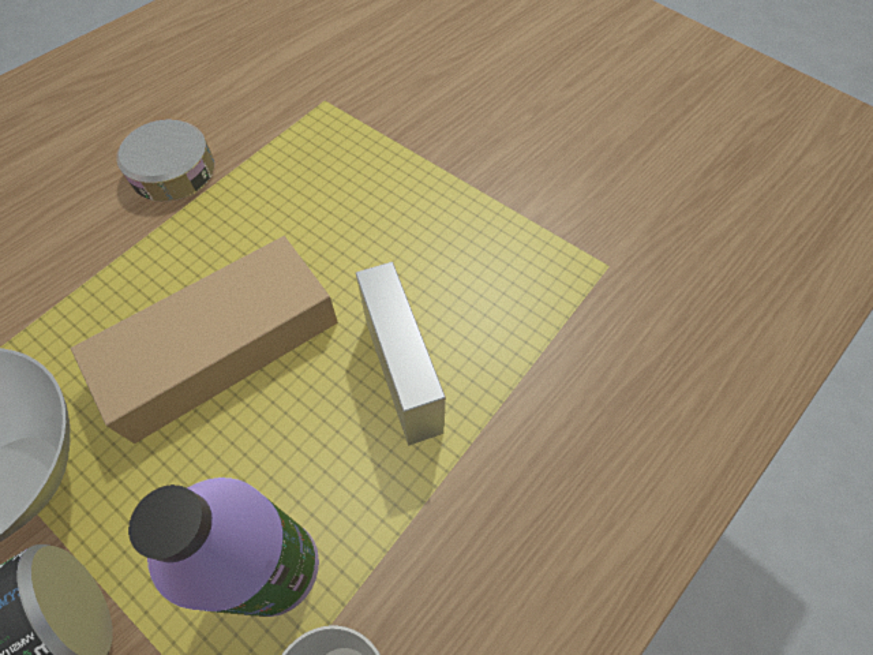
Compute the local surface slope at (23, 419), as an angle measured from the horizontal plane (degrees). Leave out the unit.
56
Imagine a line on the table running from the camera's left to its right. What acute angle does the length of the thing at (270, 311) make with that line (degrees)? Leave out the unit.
36
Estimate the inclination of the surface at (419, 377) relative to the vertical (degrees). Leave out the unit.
90
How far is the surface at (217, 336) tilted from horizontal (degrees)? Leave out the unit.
0
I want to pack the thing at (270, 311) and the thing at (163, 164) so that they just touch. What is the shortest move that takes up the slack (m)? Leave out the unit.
0.134
